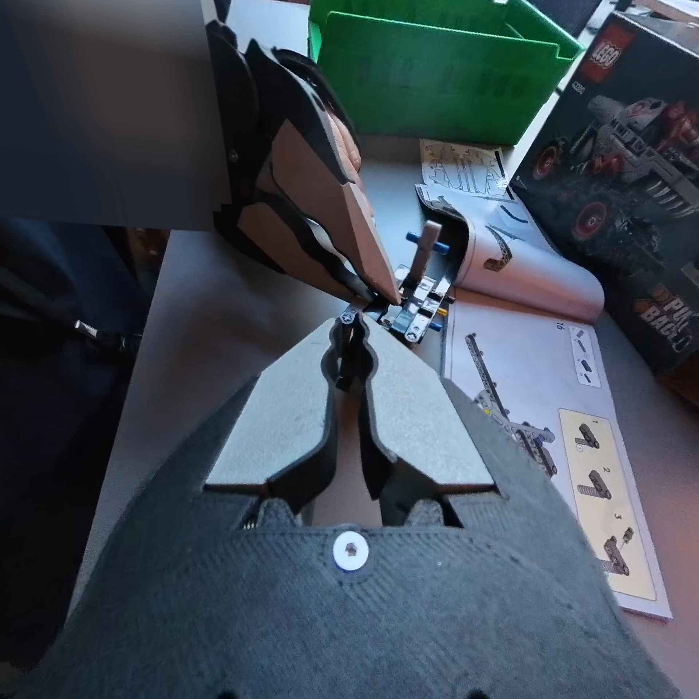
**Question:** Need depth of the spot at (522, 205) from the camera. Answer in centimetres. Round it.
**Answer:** 34 centimetres.

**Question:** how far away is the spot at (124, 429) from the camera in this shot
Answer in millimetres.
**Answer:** 169 millimetres.

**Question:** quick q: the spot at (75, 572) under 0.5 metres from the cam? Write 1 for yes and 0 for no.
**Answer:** 1

